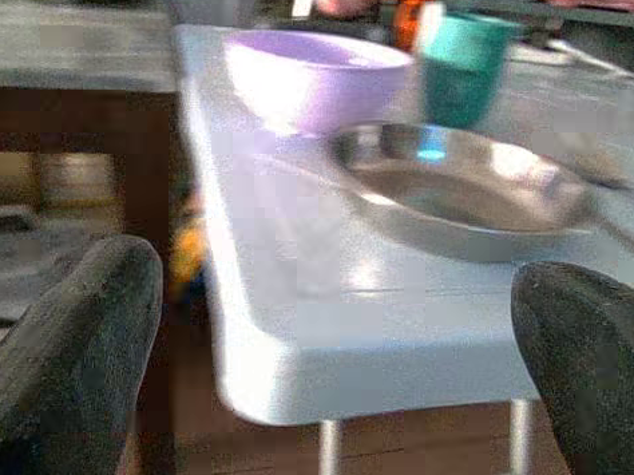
By my estimate, the spot at pixel (296, 115) is 15.3 in from the camera.
The z-distance from the camera to the spot at pixel (478, 177) is 14.6 in.
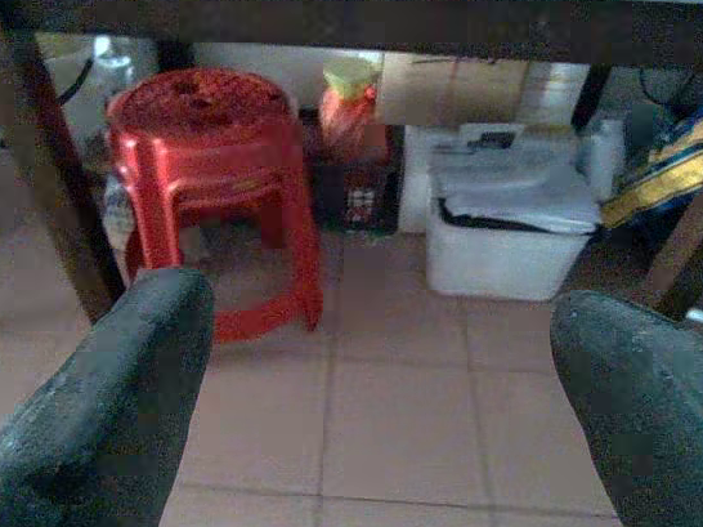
By my estimate, the spot at pixel (425, 107) is 42.9 in from the camera.
The z-distance from the camera to the spot at pixel (111, 275) is 36.2 in.
